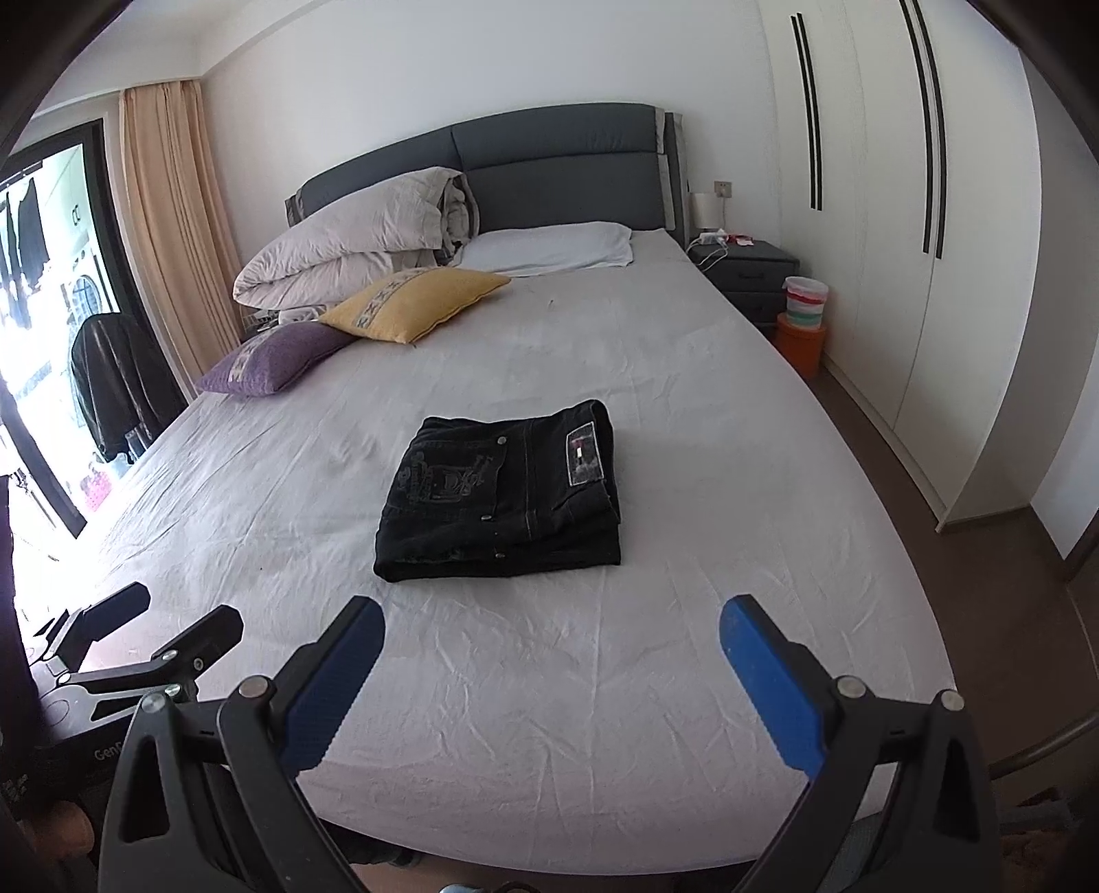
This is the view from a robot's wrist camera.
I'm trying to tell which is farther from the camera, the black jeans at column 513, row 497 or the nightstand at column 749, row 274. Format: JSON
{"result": "nightstand"}

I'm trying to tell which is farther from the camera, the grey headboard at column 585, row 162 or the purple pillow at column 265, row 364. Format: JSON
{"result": "grey headboard"}

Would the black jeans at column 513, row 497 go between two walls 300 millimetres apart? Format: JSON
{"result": true}

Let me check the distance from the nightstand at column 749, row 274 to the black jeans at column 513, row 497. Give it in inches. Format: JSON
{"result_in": 77.5}

